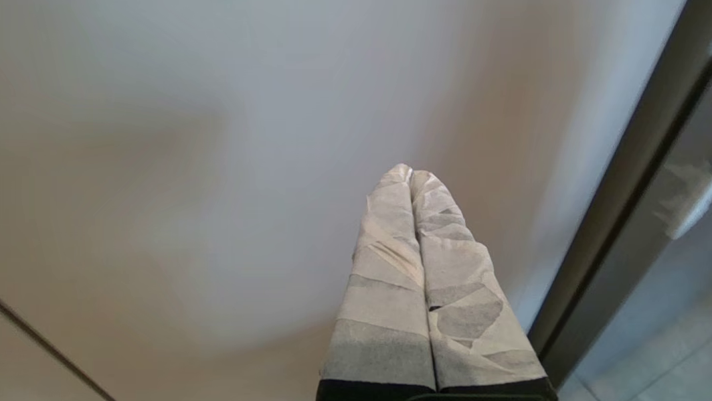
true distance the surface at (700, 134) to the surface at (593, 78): 0.161 m
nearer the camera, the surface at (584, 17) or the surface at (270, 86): The surface at (270, 86)
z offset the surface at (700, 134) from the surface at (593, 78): 0.061 m
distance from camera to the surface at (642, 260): 0.523 m
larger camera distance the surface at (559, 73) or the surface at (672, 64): The surface at (672, 64)
